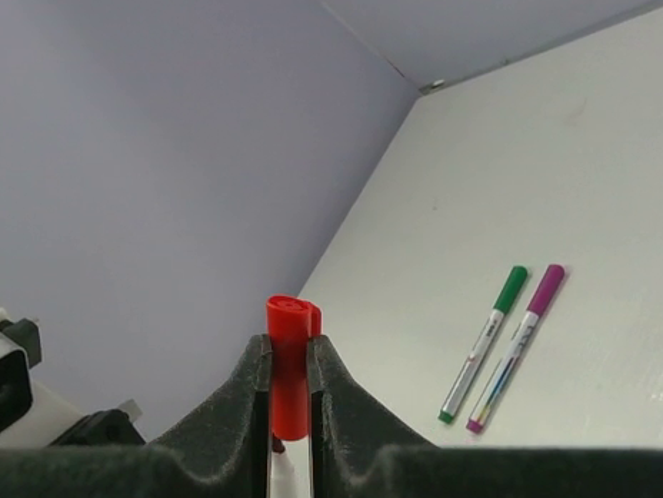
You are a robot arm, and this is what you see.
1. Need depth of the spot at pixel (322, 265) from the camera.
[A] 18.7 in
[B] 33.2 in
B
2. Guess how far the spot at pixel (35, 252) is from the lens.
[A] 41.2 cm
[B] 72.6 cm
B
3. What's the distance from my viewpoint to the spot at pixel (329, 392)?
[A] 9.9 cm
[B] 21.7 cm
A
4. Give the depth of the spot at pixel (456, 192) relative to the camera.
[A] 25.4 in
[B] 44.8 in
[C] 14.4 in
A
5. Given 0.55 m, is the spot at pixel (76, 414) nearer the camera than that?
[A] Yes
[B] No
A
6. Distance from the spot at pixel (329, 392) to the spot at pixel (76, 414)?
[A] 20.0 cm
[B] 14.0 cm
A
